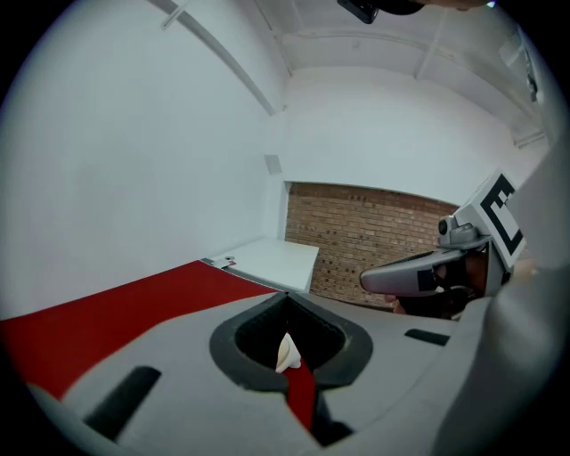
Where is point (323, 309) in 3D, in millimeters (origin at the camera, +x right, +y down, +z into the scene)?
(25, 52, 76)

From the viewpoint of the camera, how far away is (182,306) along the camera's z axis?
15.04 inches

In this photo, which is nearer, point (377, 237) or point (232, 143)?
point (232, 143)

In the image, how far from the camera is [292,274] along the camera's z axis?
75.6 centimetres

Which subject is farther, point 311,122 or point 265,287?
point 311,122

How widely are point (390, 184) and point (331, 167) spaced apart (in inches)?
25.51

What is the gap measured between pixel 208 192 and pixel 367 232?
1.60m

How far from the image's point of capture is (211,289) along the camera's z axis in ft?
1.73

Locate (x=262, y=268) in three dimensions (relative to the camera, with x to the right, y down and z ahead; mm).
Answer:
(-134, 247, 791)

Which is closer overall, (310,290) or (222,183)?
(222,183)

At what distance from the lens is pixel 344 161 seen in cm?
126.8

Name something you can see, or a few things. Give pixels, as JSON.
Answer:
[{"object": "white dish", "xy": [286, 354]}]

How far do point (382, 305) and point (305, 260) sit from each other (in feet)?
4.78

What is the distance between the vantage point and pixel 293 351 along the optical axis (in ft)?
0.78

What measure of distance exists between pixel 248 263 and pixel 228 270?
0.494 feet

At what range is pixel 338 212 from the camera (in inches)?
59.34

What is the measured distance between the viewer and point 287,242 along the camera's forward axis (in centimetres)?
147.3

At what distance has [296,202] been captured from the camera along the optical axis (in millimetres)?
1668
